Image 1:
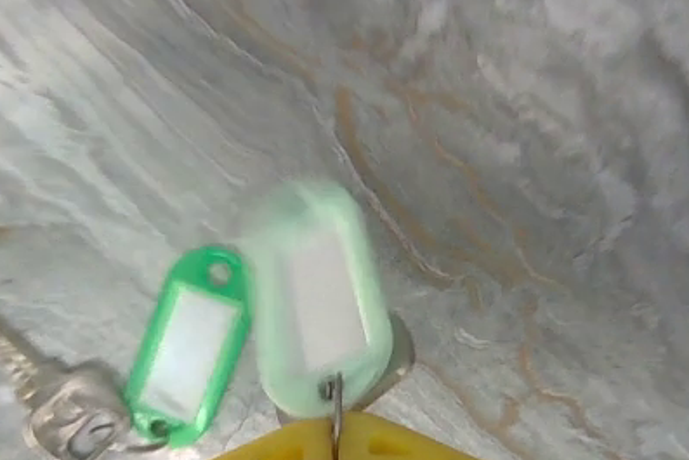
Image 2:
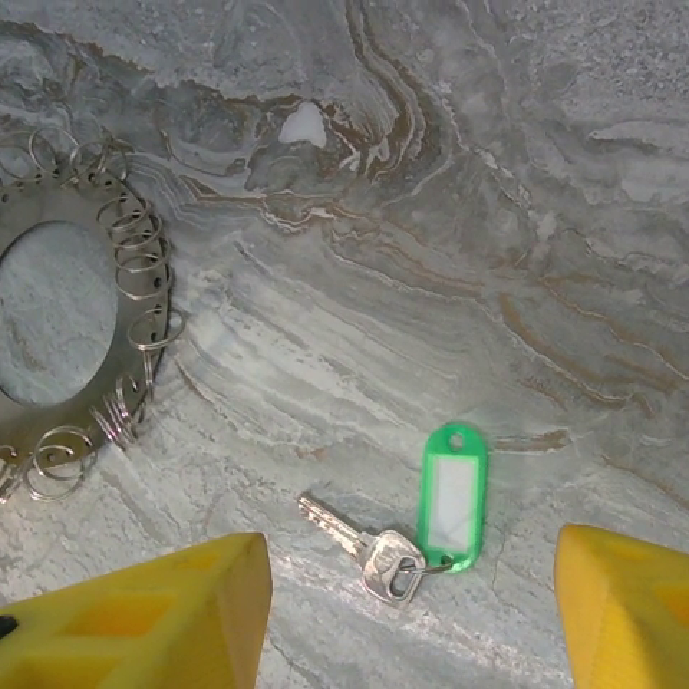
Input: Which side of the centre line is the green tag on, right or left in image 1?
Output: Left.
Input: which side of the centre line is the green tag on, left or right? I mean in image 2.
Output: Right.
